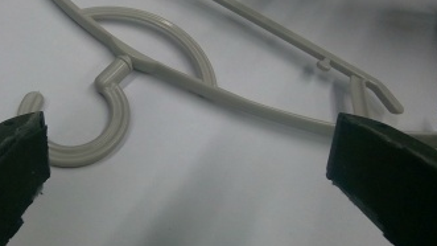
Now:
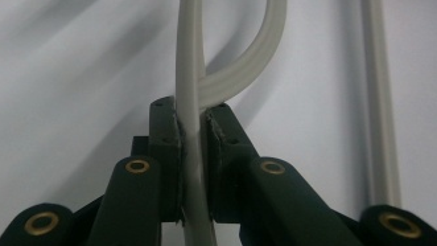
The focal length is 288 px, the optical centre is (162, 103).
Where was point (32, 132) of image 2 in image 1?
[67, 120]
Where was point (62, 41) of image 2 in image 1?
[85, 67]
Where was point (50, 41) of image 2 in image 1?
[77, 67]
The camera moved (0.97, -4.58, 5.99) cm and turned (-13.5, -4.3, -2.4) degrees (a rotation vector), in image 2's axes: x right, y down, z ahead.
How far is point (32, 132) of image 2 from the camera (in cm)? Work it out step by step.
Same point in image 1: (67, 120)
Lens distortion: small
Without the rotation = (67, 120) rotated by (13.5, 4.3, 2.4) degrees = (90, 48)
Shift in y = 48 - 132 = -84 px
Pixels from centre = 48 - 103 = -55 px
Depth = (focal length * move down - pixels from centre * move ahead) / shift = (288 * (-4.58) - (-55) * 5.99) / (-84) = (-1319.04 - (-329.45)) / (-84) = -989.59 / (-84) = 11.8 cm
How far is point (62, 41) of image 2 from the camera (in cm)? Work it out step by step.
Same point in image 1: (85, 67)
Lens distortion: small
Without the rotation = (85, 67) rotated by (13.5, 4.3, 2.4) degrees = (107, -7)
Shift in y = -7 - 41 = -48 px
Pixels from centre = -7 - 103 = -110 px
Depth = (focal length * move down - pixels from centre * move ahead) / shift = (288 * (-4.58) - (-110) * 5.99) / (-48) = (-1319.04 - (-658.9)) / (-48) = -660.14 / (-48) = 13.8 cm
